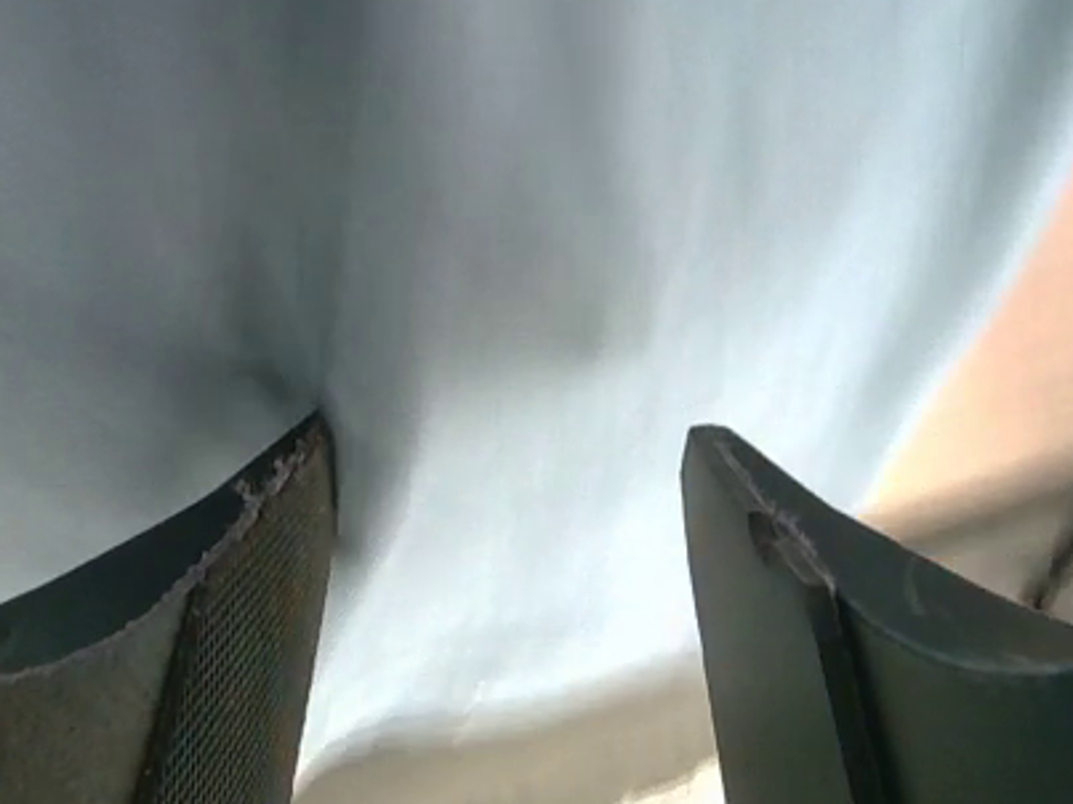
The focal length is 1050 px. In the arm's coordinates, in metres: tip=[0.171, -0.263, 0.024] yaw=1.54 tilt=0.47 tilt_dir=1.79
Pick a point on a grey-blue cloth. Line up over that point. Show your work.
Grey-blue cloth: at (528, 67)
Going straight down, the gripper lands at: (469, 359)
Error right in the image ≈ 0.012 m
Error up in the image ≈ 0.045 m
Image right, in the arm's axes = (cos(yaw), sin(yaw)) = (cos(1.54), sin(1.54)) = (0.031, 1.000)
Image up, in the arm's axes = (-sin(yaw), cos(yaw)) = (-1.000, 0.031)
Move = error right × image right + error up × image up = 0.012 × (0.031, 1.000) + 0.045 × (-1.000, 0.031) = (-0.045, 0.013) m
Goal = tip + move = (0.171, -0.263) + (-0.045, 0.013) = (0.126, -0.250) m
Length of the move = √((-0.045)² + 0.013²) = 0.047 m
Lined up before moving (within 0.02 m)? 0.047 ≥ 0.02, so no
